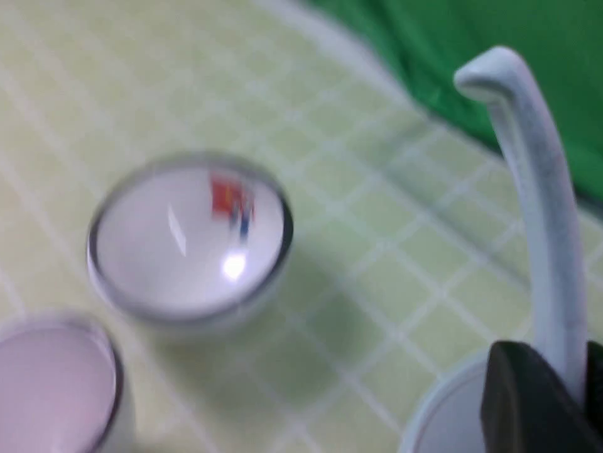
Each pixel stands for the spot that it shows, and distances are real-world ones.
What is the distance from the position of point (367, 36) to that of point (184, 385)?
346 millimetres

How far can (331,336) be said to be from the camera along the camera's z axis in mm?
329

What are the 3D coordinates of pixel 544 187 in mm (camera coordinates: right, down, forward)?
(42, -7, 97)

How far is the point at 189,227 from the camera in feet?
1.200

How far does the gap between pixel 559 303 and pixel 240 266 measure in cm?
26.8

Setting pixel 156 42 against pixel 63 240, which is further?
pixel 156 42

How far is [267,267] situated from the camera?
30.2 centimetres

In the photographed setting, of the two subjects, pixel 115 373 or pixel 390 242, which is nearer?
pixel 115 373

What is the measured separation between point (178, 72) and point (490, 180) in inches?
10.87

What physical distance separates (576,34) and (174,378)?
0.329 meters

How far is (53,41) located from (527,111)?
1.724ft

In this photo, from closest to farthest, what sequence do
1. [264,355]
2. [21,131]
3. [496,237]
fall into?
[264,355] < [496,237] < [21,131]

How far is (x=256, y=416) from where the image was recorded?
300 mm

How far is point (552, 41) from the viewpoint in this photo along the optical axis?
1.260 ft

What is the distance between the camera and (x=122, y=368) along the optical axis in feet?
0.803

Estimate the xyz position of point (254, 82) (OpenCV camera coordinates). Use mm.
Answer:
(-40, -121, 486)

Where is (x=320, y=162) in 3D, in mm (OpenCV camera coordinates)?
(14, -47, 422)

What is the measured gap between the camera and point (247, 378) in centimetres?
31.5

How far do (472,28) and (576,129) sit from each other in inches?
4.43

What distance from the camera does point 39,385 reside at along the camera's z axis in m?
0.256

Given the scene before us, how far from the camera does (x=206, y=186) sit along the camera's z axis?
36.3 cm

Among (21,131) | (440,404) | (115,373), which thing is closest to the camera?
(115,373)

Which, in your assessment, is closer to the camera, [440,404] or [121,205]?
[440,404]
